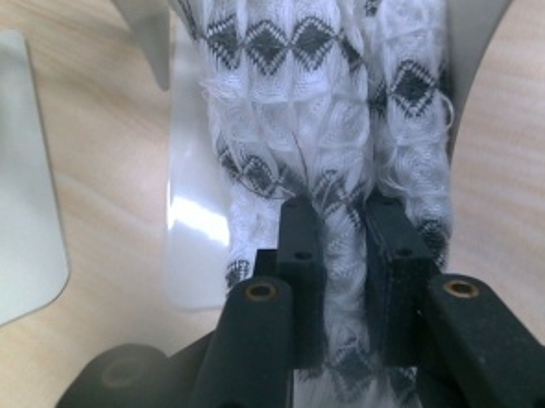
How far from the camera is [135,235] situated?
138 millimetres

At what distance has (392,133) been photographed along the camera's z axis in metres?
0.10

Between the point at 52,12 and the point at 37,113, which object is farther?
the point at 52,12

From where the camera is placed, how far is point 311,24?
3.53 inches

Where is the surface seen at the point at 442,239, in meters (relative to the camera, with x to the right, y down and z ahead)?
(0.042, 0.009, 0.095)

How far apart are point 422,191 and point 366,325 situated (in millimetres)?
35

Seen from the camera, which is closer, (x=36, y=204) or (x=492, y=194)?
(x=492, y=194)

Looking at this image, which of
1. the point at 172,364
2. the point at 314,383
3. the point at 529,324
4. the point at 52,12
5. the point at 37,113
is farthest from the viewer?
the point at 52,12

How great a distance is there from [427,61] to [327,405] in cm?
8.1

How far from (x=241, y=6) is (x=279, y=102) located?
2.3cm

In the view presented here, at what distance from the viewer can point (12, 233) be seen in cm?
14.4

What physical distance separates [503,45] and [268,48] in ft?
0.38

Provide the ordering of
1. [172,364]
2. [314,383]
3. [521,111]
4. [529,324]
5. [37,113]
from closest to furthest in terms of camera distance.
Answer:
[172,364] → [314,383] → [529,324] → [521,111] → [37,113]

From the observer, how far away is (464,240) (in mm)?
122

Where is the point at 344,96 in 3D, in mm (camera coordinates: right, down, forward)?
(17, -25, 92)

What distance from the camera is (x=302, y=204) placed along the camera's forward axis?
9.6 centimetres

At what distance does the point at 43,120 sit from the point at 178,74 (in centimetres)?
5.6

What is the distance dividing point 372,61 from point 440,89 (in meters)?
0.02

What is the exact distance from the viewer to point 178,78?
0.549 feet

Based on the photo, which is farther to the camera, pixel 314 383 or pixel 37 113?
pixel 37 113

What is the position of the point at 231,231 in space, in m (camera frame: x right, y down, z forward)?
(-0.010, 0.007, 0.105)

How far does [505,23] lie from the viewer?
0.522ft

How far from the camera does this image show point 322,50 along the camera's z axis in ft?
0.29
